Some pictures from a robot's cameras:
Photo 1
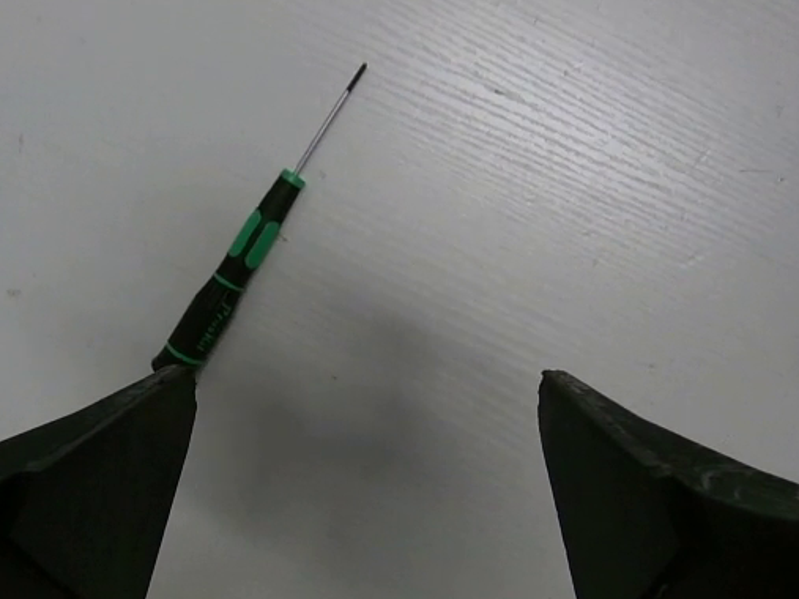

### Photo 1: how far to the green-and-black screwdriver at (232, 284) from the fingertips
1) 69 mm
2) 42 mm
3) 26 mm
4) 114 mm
4

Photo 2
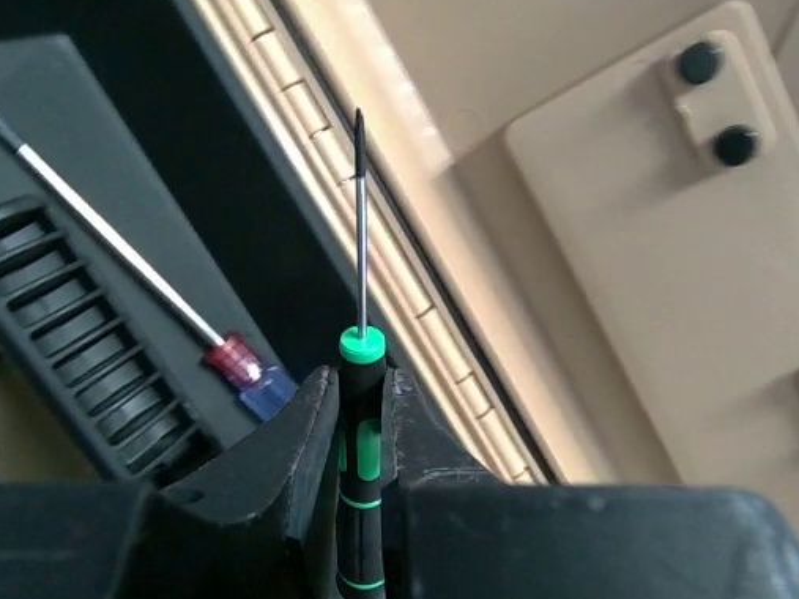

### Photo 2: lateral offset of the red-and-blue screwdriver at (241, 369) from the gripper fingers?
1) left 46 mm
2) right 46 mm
1

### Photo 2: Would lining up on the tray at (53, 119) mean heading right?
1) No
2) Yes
1

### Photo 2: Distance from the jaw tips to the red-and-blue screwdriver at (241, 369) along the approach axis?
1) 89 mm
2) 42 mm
2

